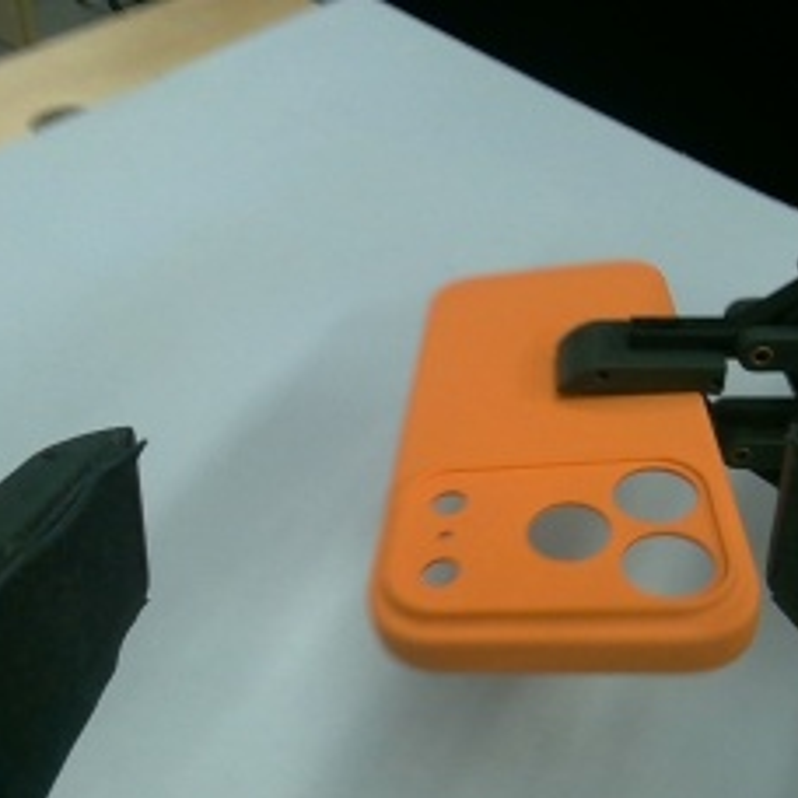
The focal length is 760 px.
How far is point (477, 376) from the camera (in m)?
0.206
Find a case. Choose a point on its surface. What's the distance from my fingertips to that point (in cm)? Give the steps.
Where the fingertips would meet: at (446, 463), depth ≈ 11.2 cm
Case: at (561, 474), depth ≈ 17.1 cm
Ahead = object depth - fingertip depth = 17.1 - 11.2 = 5.9 cm
Right of the fingertips ≈ 3.2 cm
Down from the fingertips ≈ 0.6 cm
Straight-line distance = √(ahead² + right² + down²) = √(5.9² + 3.2² + 0.6²) = 6.7 cm
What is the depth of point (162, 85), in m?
0.445
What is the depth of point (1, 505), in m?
0.074
